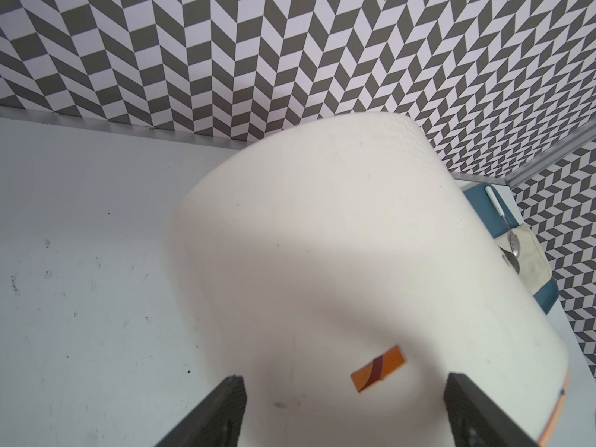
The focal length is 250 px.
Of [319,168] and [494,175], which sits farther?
[494,175]

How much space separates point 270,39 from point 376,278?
31.2cm

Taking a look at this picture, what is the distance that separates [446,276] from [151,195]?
0.352 m

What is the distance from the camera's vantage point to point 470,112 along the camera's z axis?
0.437 m

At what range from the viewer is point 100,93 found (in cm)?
34.9

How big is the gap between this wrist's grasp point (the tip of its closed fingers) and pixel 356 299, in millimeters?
30

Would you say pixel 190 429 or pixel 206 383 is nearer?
pixel 190 429

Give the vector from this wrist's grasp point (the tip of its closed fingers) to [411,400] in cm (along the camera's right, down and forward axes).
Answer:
(3.2, 0.9, -0.4)

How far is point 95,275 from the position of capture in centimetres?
28.9

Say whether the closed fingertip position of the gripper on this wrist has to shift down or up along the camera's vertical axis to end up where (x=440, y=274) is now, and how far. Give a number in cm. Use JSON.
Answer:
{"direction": "up", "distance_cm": 3.2}

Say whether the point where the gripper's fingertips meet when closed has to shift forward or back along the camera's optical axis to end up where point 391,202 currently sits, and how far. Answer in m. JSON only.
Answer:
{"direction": "forward", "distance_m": 0.029}

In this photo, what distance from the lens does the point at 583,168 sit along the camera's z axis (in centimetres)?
52.8

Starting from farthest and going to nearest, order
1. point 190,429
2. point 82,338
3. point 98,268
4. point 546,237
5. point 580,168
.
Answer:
point 546,237, point 580,168, point 98,268, point 82,338, point 190,429

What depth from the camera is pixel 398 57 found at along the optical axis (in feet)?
1.120

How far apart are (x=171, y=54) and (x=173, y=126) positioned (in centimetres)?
10.3

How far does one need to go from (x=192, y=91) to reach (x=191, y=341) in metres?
0.295

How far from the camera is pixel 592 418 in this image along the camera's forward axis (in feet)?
1.359

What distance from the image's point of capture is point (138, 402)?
0.833ft

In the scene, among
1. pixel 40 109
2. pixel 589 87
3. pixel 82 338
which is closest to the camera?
pixel 82 338

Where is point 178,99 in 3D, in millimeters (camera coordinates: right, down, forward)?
(-157, -155, 364)

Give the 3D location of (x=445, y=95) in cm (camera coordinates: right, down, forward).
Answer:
(25.0, -20.1, 40.3)

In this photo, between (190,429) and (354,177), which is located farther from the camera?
(354,177)

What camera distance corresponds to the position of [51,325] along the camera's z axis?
26.3cm

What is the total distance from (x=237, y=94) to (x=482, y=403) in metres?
0.394

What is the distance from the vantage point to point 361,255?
0.110 metres

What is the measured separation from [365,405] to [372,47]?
0.377m

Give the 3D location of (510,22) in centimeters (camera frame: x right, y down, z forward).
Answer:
(28.1, -25.0, 31.0)
